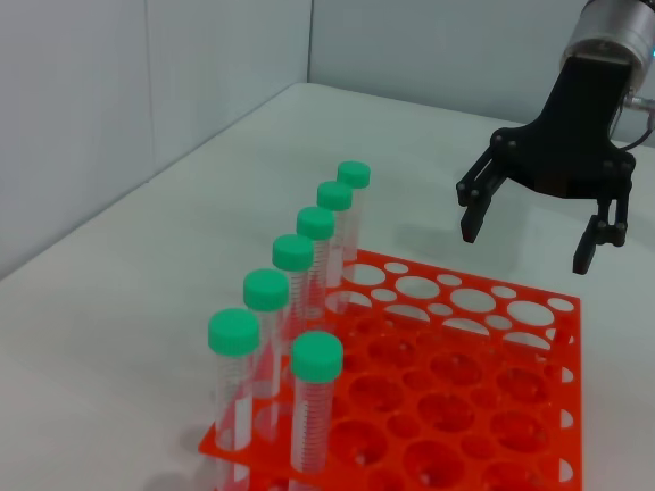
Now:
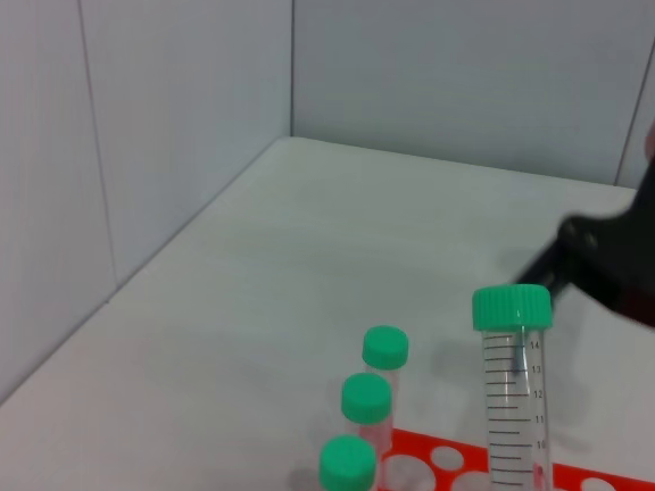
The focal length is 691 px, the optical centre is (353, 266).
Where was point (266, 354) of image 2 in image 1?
[271, 223]
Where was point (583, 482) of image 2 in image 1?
[494, 287]
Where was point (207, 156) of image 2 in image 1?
[233, 82]
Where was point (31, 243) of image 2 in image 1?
[96, 115]
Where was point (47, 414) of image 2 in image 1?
[102, 245]
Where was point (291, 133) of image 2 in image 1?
[308, 80]
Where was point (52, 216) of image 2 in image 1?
[112, 98]
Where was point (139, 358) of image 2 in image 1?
[172, 218]
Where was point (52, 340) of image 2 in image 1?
[106, 200]
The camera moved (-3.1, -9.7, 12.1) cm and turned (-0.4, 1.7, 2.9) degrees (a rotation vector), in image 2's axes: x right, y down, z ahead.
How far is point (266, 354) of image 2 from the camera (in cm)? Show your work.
In image 1: (271, 223)
Lens distortion: small
Without the rotation = (271, 223) rotated by (0.4, -1.7, -2.9) degrees = (248, 223)
Shift in y = 223 - 354 = -131 px
Pixels from centre = 223 - 266 = -43 px
Depth = (focal length * move down - pixels from centre * move ahead) / shift = (691 * (-9.7) - (-43) * 12.1) / (-131) = (-6702.7 - (-520.3)) / (-131) = -6182.4 / (-131) = 47.2 cm
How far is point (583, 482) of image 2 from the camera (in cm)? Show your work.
In image 1: (494, 287)
Lens distortion: small
Without the rotation = (494, 287) rotated by (0.4, -1.7, -2.9) degrees = (474, 275)
Shift in y = 275 - 482 = -207 px
Pixels from centre = 275 - 266 = 9 px
Depth = (focal length * move down - pixels from centre * move ahead) / shift = (691 * (-9.7) - 9 * 12.1) / (-207) = (-6702.7 - 108.9) / (-207) = -6811.6 / (-207) = 32.9 cm
